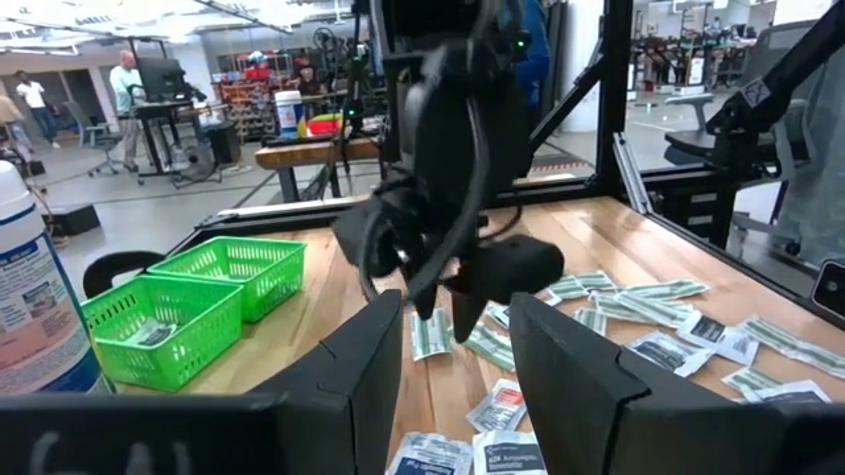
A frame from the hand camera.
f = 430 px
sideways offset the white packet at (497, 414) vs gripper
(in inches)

right 1.7

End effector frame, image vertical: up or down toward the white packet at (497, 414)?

down

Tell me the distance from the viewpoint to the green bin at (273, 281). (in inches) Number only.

19.3

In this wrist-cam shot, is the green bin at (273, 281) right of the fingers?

no

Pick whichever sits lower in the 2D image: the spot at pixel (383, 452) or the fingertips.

the spot at pixel (383, 452)

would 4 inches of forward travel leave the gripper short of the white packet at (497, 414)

yes

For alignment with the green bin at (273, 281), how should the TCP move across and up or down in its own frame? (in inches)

left 7.3 and down 6.1

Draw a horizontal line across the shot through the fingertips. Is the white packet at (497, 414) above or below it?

below

